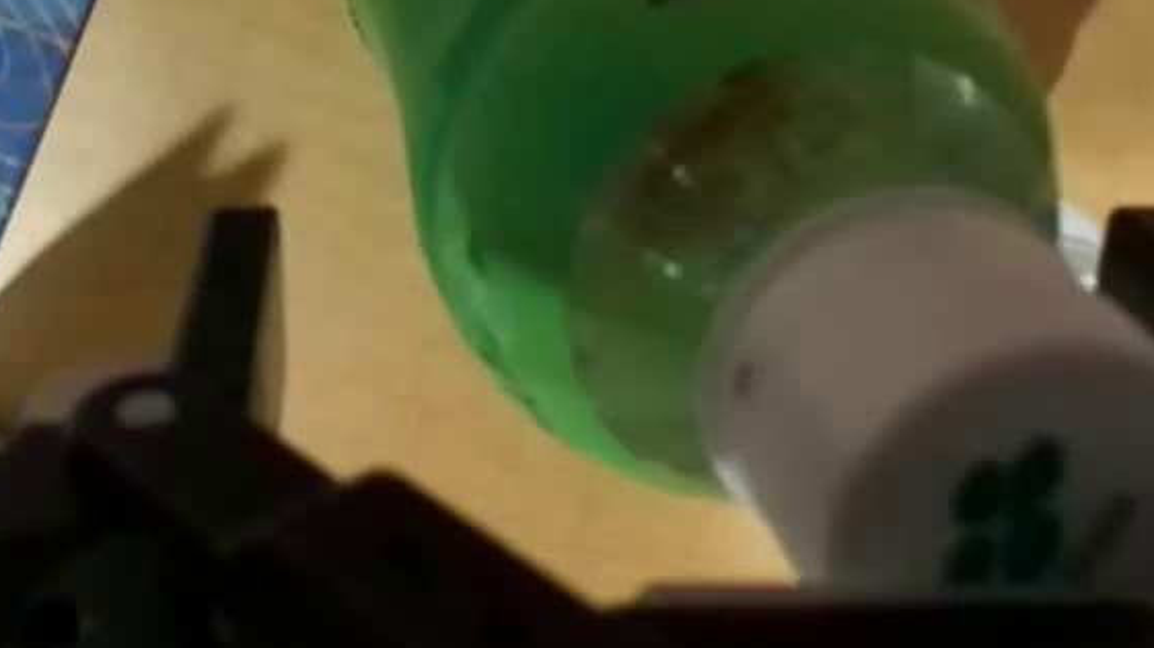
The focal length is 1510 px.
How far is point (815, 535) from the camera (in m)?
0.104
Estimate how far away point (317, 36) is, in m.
0.299
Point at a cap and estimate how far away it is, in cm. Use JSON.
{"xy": [967, 441], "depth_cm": 9.9}
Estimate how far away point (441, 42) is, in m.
0.162
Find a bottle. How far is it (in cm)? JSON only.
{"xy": [729, 142], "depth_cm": 12.8}
